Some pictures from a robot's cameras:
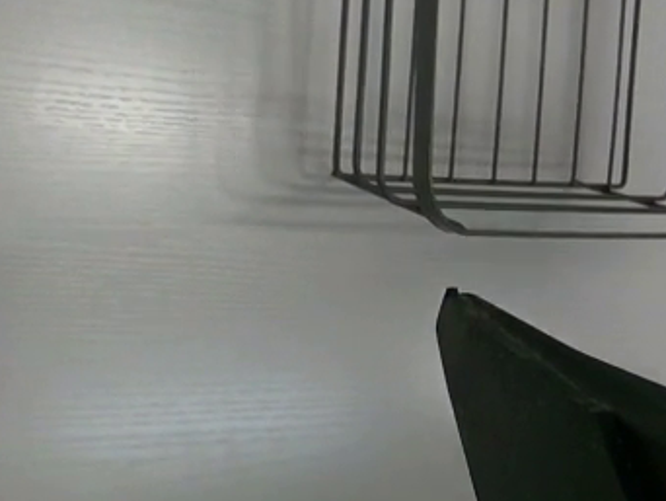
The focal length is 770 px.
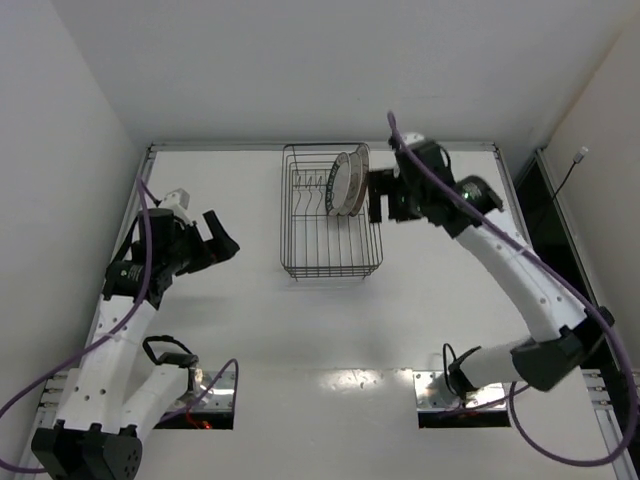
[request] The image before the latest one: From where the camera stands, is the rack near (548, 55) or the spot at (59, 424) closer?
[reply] spot at (59, 424)
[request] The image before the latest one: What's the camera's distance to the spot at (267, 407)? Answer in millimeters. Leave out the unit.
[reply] 389
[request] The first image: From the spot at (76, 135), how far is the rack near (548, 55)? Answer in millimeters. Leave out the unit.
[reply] 280
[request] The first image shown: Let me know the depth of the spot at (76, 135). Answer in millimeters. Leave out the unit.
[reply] 321
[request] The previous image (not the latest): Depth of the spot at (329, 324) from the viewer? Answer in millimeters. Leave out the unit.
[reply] 403
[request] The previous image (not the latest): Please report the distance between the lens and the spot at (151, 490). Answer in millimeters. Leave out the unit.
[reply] 361
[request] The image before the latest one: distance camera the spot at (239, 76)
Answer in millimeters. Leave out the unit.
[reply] 357
